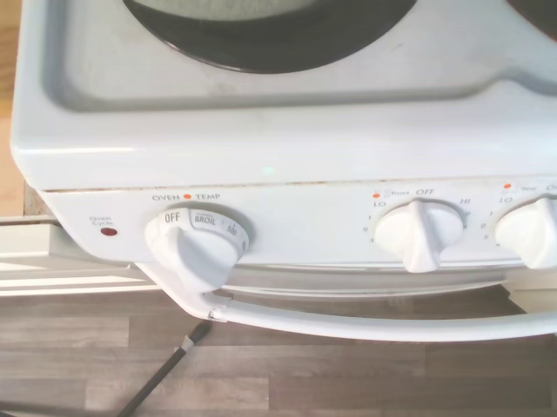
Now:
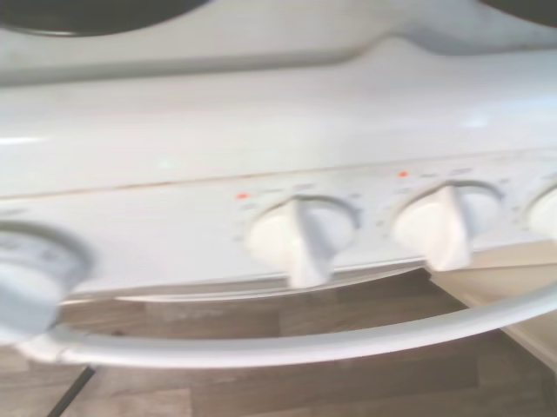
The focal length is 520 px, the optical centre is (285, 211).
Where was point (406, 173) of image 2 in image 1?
[510, 185]
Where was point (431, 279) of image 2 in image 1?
[509, 297]
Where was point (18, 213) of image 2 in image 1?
[215, 197]
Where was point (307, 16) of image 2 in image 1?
[440, 62]
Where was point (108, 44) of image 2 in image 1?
[292, 80]
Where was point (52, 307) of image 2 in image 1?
[226, 270]
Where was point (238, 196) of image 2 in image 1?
[373, 195]
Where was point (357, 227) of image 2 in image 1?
[464, 227]
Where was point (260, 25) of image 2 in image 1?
[403, 68]
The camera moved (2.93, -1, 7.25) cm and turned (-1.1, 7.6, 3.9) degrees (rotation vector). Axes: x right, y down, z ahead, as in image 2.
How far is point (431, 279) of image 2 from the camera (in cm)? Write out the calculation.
In image 1: (509, 297)
Lens distortion: small
Without the rotation = (509, 297) rotated by (1.1, -7.6, -3.9) degrees = (435, 271)
Shift in y = 271 - 279 = -8 px, too small to triangulate
Depth by eye ≈ 110.6 cm
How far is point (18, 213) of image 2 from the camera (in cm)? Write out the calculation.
In image 1: (215, 197)
Lens distortion: small
Without the rotation = (215, 197) rotated by (1.1, -7.6, -3.9) degrees = (142, 194)
Shift in x = 142 - 18 = 124 px
Pixels from centre = 142 - 285 = -143 px
Depth = (focal length · move right - pixels from centre · move ahead) / shift = (520 · 2.93 - (-143) · 7.25) / 124 = (1523.6 - (-1036.75)) / 124 = 2560.35 / 124 = 20.6 cm
